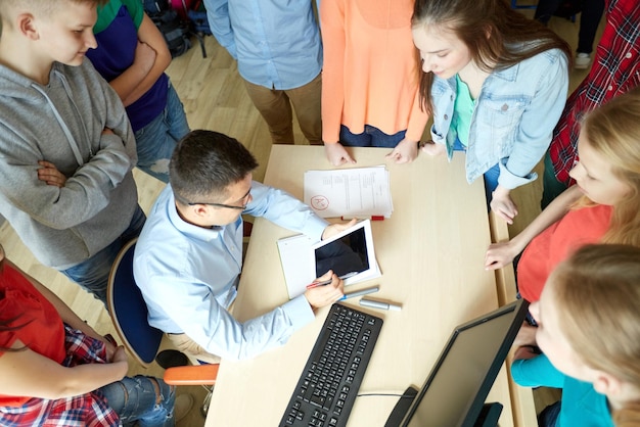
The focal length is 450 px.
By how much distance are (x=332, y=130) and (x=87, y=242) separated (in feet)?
3.04

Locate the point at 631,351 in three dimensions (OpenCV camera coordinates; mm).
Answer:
(480, 214, 699)

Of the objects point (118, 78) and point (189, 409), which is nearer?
point (118, 78)

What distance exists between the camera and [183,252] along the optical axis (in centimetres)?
128

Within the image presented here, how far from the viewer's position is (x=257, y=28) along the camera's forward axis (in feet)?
6.02

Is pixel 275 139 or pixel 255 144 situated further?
pixel 255 144

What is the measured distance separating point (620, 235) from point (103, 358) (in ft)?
4.67

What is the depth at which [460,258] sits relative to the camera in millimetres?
1419

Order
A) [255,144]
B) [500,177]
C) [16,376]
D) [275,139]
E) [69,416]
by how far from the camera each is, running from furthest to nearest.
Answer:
[255,144], [275,139], [500,177], [69,416], [16,376]

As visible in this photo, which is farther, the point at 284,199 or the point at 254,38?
the point at 254,38

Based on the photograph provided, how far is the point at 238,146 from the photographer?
50.3 inches

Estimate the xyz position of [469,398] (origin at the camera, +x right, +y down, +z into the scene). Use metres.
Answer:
(0.27, 0.34, 0.83)

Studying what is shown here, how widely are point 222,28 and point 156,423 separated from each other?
1.64m

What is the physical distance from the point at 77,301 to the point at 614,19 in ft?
8.47

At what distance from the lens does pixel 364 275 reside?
4.58 feet

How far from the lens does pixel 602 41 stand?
143 centimetres

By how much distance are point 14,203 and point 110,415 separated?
67cm

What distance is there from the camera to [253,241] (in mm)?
1520

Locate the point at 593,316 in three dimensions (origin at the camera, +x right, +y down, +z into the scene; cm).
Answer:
(43, 16, 72)

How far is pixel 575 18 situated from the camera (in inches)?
138

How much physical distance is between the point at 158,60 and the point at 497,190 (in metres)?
1.31

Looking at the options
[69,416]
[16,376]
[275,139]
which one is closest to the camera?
[16,376]

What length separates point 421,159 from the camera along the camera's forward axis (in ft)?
5.53
